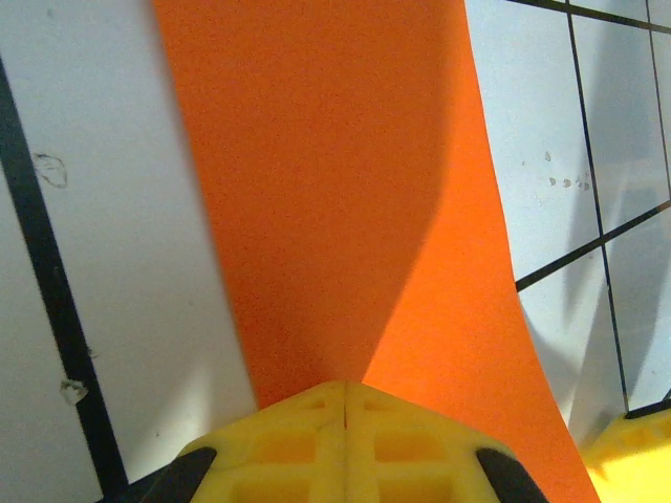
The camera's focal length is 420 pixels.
Can you tell me whether the surface at [133, 83] or the surface at [565, 294] is closer to the camera? Use a full sentence.
Answer: When the surface at [133, 83] and the surface at [565, 294] are compared by distance to the camera, the closer is the surface at [133, 83].
Estimate how far the surface at [470, 23] lies from the surface at [70, 33] in the physical scene. Report lengths in cm. Use a full sentence.
Answer: The vector from the surface at [70, 33] to the surface at [470, 23] has a length of 11.5cm.
How far is the surface at [470, 23] from where the picture was taken? Report lengths in cm. Use a full sentence.
Answer: The distance between the lens and the surface at [470, 23] is 13.2cm.
How far into the scene is the surface at [71, 55], counting from the camera? Report lengths in cm. Use a full sentence.
Answer: In camera coordinates, the surface at [71, 55] has a depth of 6.8cm.
Would you say the surface at [560, 394] sits under 33cm away from the camera?
Answer: Yes.
